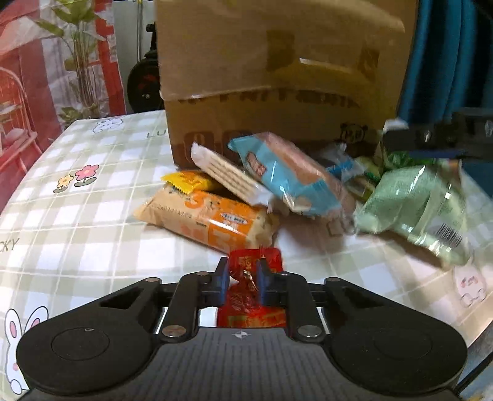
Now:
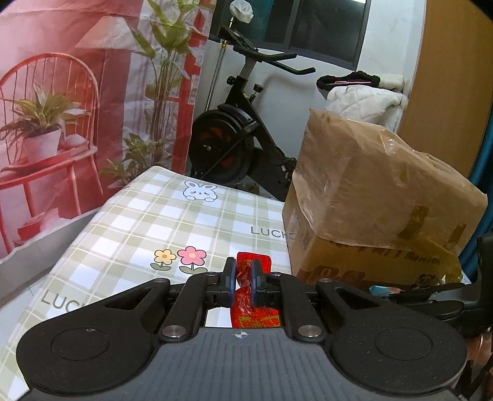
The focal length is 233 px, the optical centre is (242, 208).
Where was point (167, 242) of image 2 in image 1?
[69, 170]
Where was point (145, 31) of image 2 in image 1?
[49, 17]
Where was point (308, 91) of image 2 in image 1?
hidden
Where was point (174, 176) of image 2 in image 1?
[90, 122]
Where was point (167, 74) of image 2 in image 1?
[81, 44]
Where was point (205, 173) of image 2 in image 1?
hidden
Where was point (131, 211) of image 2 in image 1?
[48, 160]
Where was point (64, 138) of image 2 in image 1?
[5, 137]
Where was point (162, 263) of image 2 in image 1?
[62, 186]
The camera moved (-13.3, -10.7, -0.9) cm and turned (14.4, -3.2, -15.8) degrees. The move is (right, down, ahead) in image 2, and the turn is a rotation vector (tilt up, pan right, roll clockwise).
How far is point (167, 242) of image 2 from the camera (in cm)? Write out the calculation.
Same point in image 1: (69, 170)
Lens distortion: too large to triangulate
Depth ≈ 33.5 cm
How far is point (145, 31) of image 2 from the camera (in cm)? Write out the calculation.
Same point in image 1: (49, 17)
Lens distortion: too large to triangulate
Depth ≈ 60.7 cm
